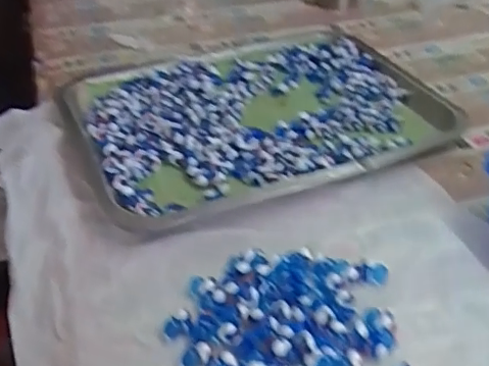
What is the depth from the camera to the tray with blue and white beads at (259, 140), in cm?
59.8
